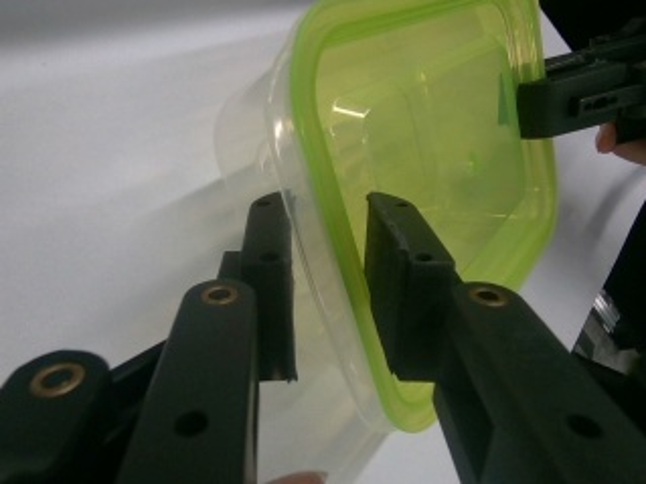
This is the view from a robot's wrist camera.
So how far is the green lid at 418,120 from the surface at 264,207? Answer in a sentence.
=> They're about 10.0 cm apart.
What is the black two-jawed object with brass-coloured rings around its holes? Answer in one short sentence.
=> It is a gripper.
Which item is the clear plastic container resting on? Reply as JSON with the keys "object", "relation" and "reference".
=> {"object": "clear plastic container", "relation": "on", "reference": "white surface"}
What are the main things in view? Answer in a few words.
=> Plastic container, green lid, black grippers, white surface, fingertips
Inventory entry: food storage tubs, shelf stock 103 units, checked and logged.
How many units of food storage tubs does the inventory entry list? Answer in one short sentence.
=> The entry lists 103 units.
